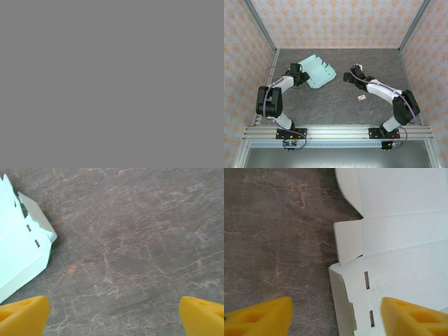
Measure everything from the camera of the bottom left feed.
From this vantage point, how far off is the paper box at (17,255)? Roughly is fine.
Close to 26 cm.
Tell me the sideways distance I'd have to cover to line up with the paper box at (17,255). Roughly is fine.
Estimate: 19 cm to the left.
